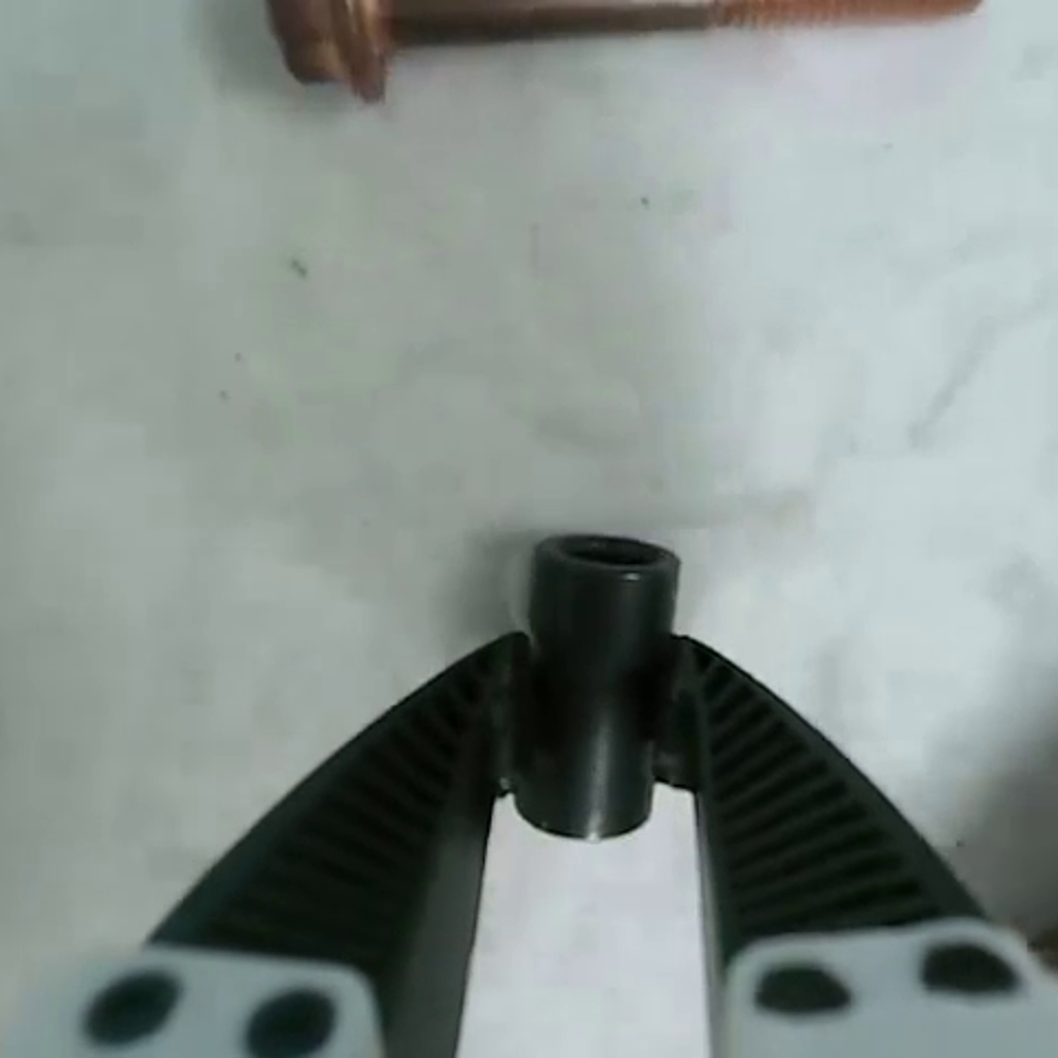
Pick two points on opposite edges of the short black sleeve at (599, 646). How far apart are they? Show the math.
Real span ≈ 3.9 cm
Edge pixels: (569, 835), (618, 537)
Span in pixels = √((618 - 569)² + (835 - 537)²) = 302 px
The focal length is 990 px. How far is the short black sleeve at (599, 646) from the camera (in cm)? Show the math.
Distance from the camera = focal length × real span / span in pixels = 990 × 3.9 / 302 = 12.8 cm
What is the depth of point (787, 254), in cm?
13.5
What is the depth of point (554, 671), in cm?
12.2
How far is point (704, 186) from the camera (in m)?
0.132
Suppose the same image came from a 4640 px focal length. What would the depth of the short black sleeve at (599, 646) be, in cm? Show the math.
Distance from the camera = focal length × real span / span in pixels = 4640 × 3.9 / 302 = 59.9 cm
